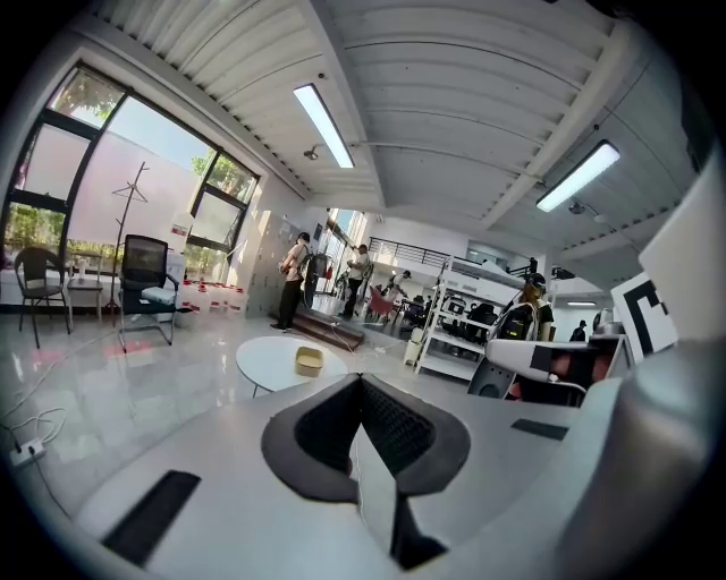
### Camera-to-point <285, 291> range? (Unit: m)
2.49m

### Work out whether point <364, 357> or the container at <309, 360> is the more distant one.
point <364, 357>

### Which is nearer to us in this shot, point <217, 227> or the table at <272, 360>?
the table at <272, 360>

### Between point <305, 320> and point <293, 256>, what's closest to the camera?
point <293, 256>

